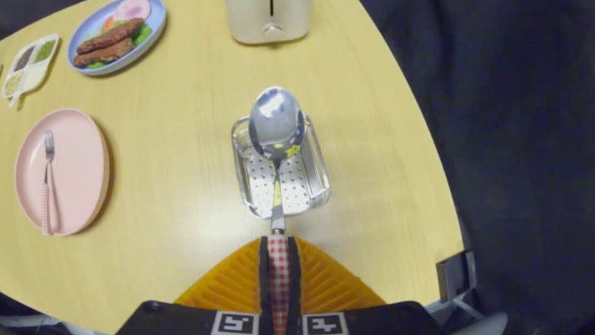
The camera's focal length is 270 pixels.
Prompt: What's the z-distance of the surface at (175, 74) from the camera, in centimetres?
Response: 35.5 centimetres.

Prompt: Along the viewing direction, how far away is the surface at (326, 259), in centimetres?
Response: Approximately 12.3 centimetres.

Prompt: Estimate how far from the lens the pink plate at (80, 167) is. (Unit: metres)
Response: 0.295 metres from the camera.

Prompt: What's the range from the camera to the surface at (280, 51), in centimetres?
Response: Somewhere near 37.9 centimetres.

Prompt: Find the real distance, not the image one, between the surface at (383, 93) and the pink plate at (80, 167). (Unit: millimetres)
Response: Around 469 millimetres, point to point.

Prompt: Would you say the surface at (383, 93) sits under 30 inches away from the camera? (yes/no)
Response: Yes.

